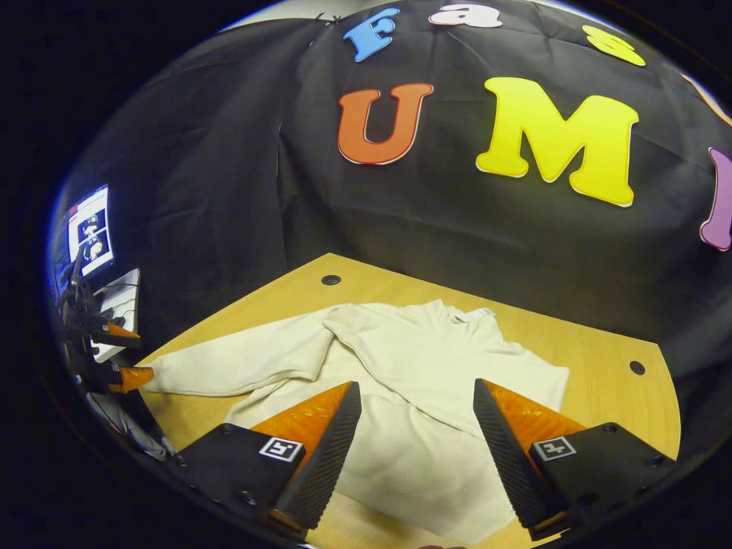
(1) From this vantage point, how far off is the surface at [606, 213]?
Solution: 321 millimeters
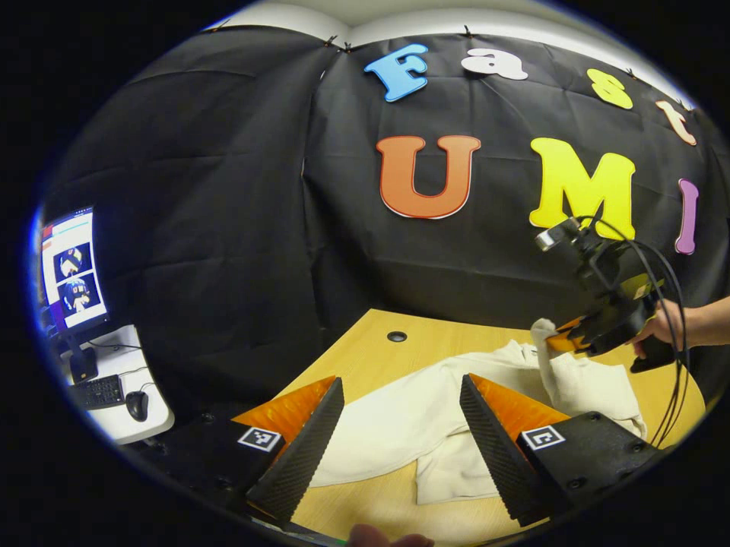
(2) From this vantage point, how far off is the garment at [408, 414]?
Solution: 317 millimeters
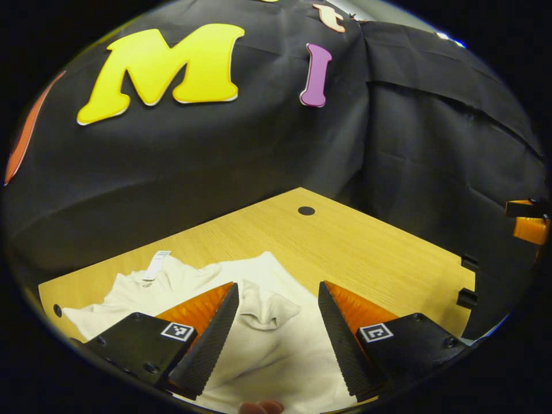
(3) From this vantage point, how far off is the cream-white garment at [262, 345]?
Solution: 169 millimeters
